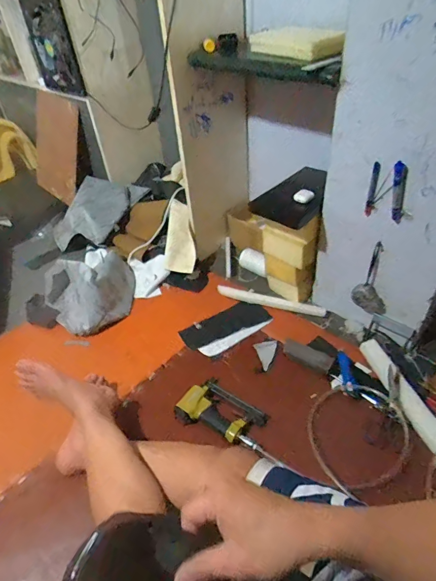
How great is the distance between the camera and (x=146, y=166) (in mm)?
1544

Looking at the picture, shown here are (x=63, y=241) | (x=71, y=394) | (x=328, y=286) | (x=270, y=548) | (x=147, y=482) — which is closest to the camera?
(x=270, y=548)

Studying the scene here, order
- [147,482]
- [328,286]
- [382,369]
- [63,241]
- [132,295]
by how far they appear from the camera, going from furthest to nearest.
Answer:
1. [63,241]
2. [132,295]
3. [328,286]
4. [382,369]
5. [147,482]

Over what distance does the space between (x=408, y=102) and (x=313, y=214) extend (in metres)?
0.321

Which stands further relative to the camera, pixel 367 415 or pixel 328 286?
pixel 328 286

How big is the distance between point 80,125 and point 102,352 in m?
0.908

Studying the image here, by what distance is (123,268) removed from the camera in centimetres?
129.7

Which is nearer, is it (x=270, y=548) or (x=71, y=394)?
(x=270, y=548)

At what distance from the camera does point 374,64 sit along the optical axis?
79.9cm

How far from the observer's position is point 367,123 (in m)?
0.858

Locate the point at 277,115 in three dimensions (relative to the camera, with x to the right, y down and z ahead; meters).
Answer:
(0.181, -0.531, 1.147)

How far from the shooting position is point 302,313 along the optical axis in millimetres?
1174

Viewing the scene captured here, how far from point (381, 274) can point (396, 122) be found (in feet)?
1.265

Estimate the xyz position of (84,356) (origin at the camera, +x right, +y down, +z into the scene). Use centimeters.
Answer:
(-39.5, 19.5, 111.5)

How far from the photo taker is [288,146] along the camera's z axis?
1.211 meters

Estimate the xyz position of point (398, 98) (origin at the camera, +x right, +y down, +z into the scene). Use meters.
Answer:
(0.365, -0.387, 0.761)

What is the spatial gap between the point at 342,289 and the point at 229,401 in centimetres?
45.8

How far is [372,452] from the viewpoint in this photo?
856 mm

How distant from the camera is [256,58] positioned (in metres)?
0.988

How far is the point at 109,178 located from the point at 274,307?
0.896 meters

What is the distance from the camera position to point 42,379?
837 millimetres

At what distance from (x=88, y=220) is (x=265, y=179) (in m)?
0.679

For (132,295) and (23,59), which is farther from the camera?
(23,59)
